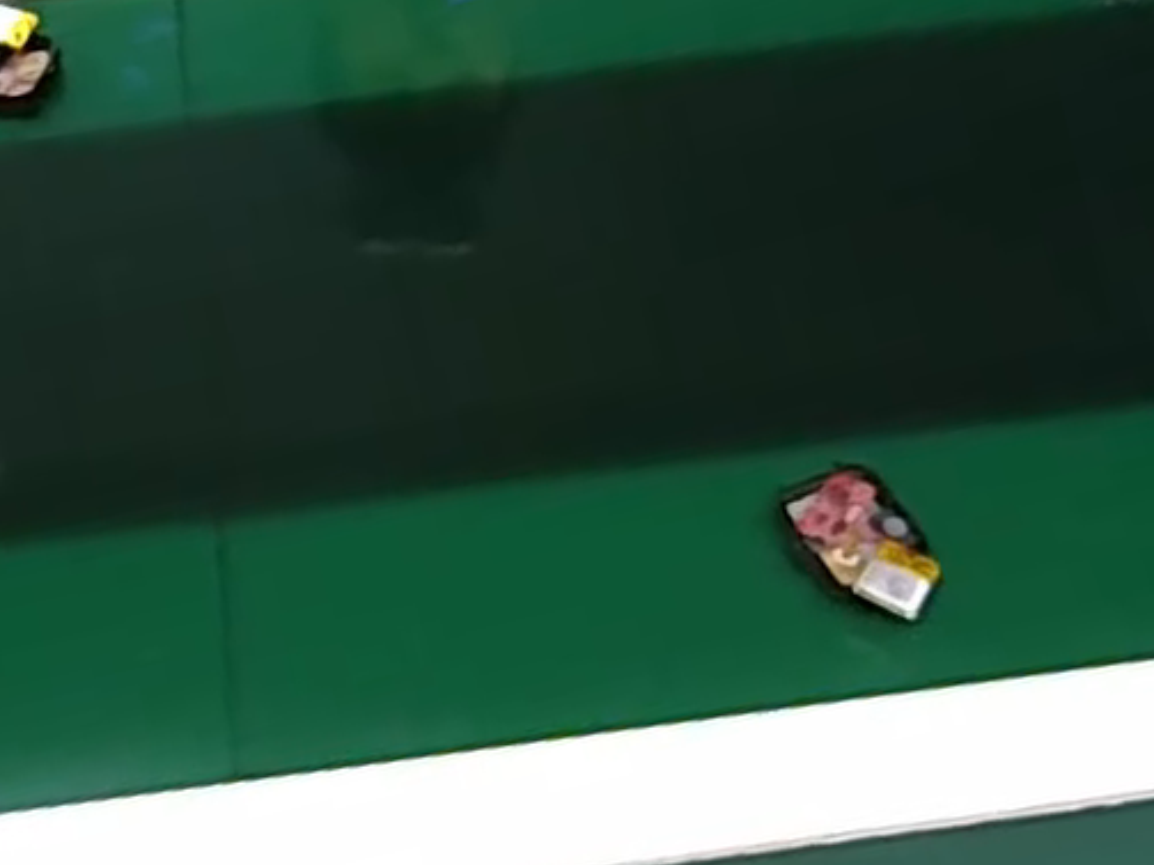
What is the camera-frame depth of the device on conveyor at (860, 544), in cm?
50.0
